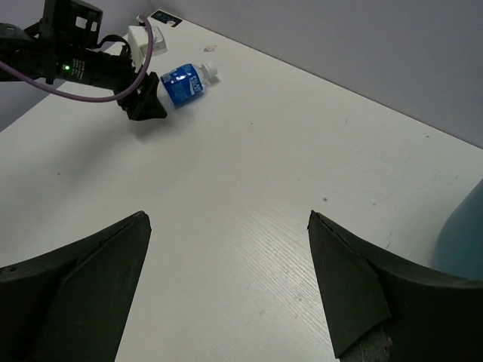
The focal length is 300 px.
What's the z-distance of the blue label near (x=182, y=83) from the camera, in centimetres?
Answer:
about 58.5cm
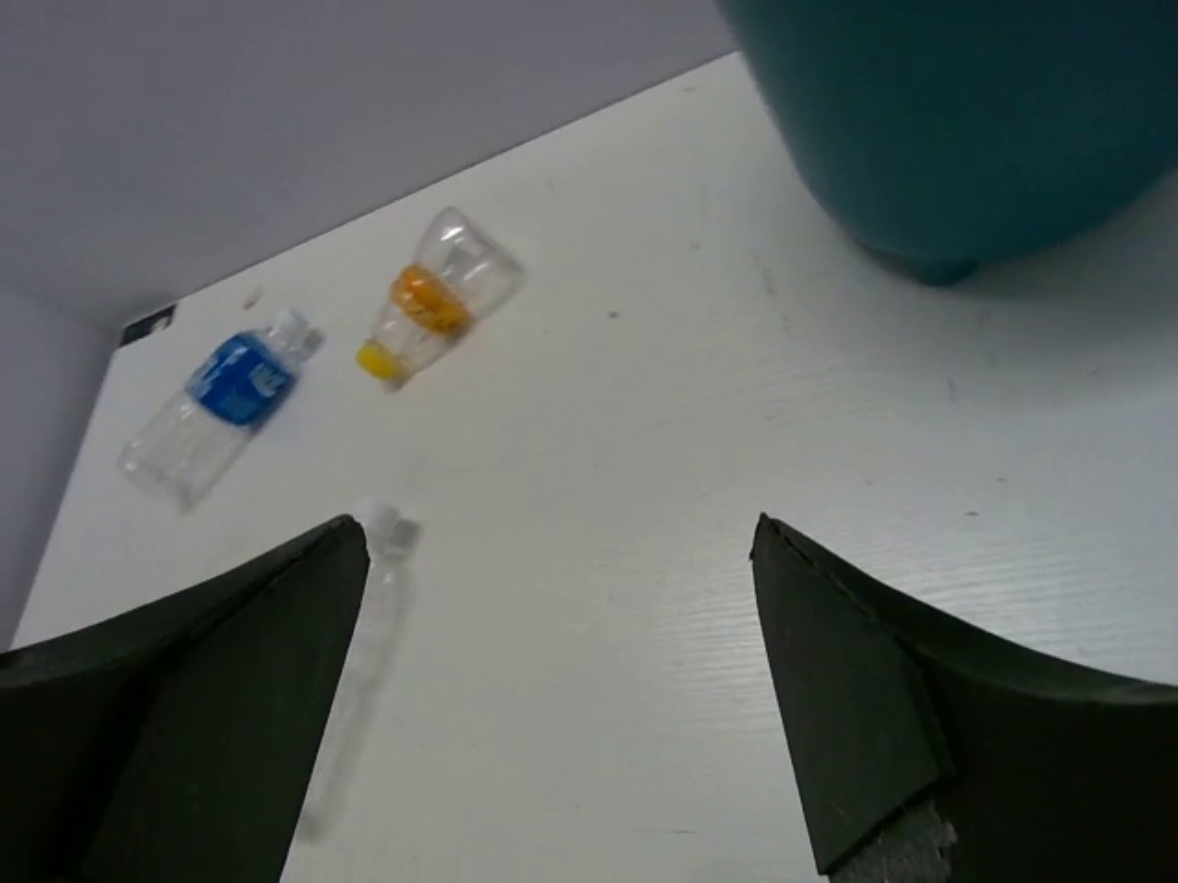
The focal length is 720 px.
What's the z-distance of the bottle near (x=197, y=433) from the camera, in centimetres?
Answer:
about 69.8cm
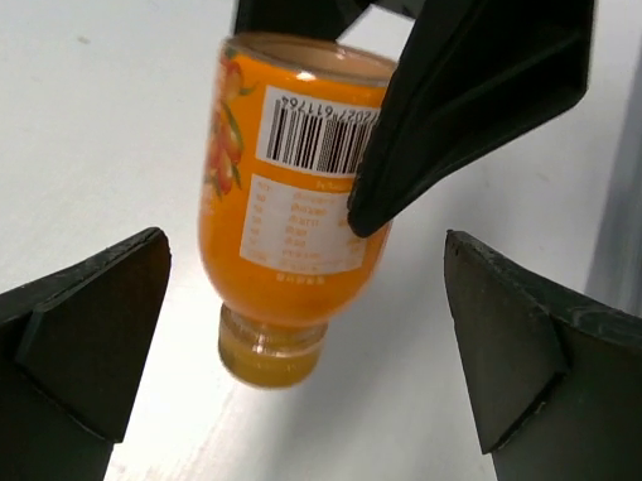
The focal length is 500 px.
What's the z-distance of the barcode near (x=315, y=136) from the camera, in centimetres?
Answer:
about 12.9cm
